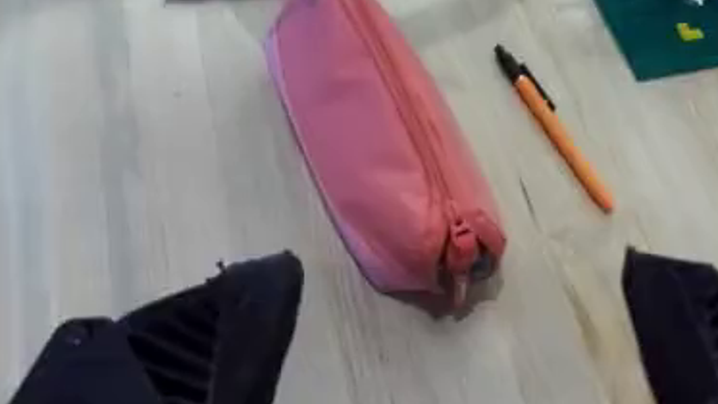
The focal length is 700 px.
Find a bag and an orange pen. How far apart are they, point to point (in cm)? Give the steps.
Bag: pixel (387, 154), depth ≈ 36.8 cm
Orange pen: pixel (516, 74), depth ≈ 49.0 cm
Gap in the image plane ≈ 10.3 cm
Depth gap = 49.0 - 36.8 = 12.2 cm
Distance = sqrt(gap in the image plane^2 + depth gap^2) = sqrt(10.3^2 + 12.2^2) = 16.0 cm
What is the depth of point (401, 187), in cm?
36.1
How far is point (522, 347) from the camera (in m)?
0.402
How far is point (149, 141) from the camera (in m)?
0.445
